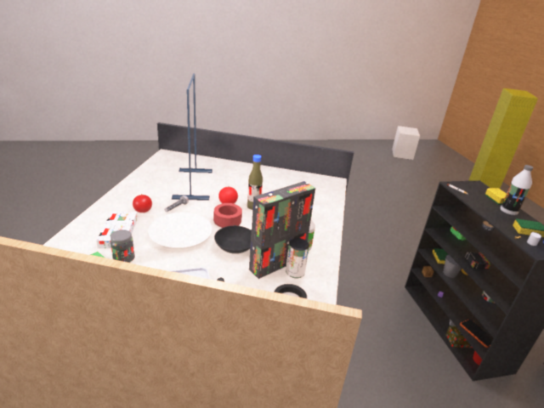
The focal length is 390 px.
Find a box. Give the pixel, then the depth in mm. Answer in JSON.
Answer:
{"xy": [114, 224], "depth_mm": 1404}

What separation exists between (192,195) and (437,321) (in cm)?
138.0

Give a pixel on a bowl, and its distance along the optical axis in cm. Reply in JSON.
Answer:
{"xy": [234, 239], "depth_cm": 143.9}

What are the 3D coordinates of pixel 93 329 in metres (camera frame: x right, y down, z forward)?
(-0.384, 0.270, 0.843)

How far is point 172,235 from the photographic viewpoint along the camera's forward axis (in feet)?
4.704

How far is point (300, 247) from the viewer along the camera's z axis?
123.1 centimetres

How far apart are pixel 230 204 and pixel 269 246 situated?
399mm

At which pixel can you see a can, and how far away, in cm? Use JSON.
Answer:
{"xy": [297, 257], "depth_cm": 124.1}

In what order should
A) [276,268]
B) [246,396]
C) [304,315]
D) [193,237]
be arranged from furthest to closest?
[193,237] → [276,268] → [246,396] → [304,315]

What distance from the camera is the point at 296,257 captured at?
4.067 ft

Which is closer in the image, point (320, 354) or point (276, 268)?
point (320, 354)

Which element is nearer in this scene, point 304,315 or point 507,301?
point 304,315

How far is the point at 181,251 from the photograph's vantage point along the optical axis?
4.471 feet

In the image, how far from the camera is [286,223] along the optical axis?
1.232 m

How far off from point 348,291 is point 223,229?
3.282 ft

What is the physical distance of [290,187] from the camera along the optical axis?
123.0cm

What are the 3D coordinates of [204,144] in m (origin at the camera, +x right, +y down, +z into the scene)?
(-0.353, -0.308, 2.039)

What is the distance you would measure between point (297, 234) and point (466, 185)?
1031 millimetres

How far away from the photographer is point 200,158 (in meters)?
2.041

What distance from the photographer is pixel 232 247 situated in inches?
54.98
